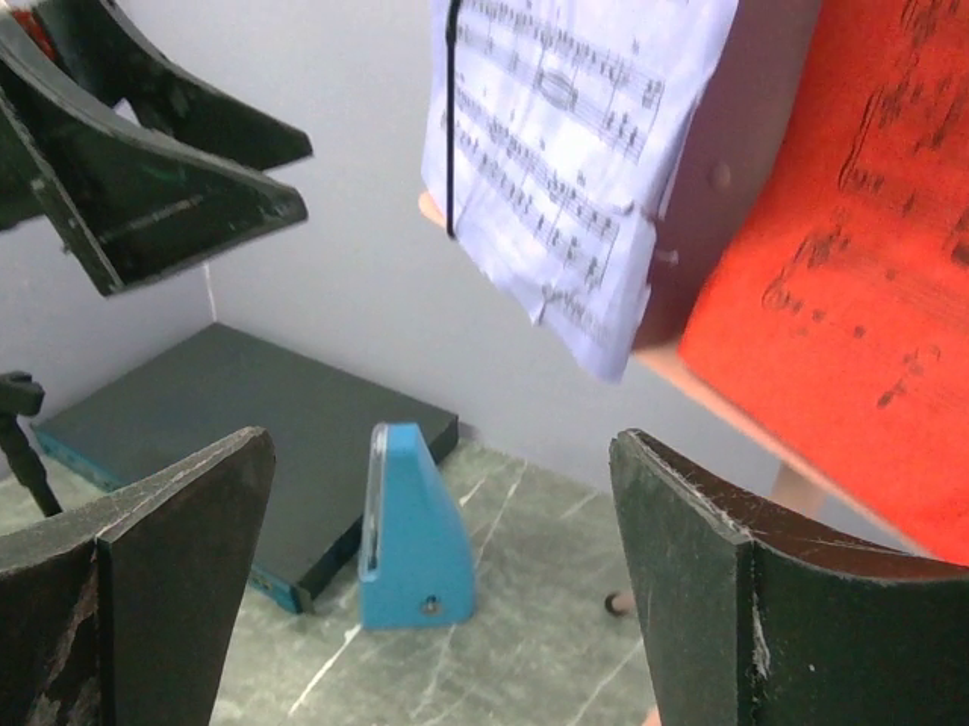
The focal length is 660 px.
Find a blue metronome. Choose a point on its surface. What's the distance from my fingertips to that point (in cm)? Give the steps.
Where the fingertips would meet: pixel (440, 442), depth ≈ 14.9 cm
Blue metronome: pixel (415, 545), depth ≈ 56.7 cm
Forward = object depth - fingertip depth = 56.7 - 14.9 = 41.8 cm
Right of the fingertips ≈ -3.8 cm
Down from the fingertips ≈ 14.1 cm
Total distance = sqrt(forward^2 + right^2 + down^2) = sqrt(41.8^2 + (-3.8)^2 + 14.1^2) = 44.3 cm
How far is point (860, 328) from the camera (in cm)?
16.3
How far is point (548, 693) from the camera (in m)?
0.559
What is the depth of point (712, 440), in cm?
64.8
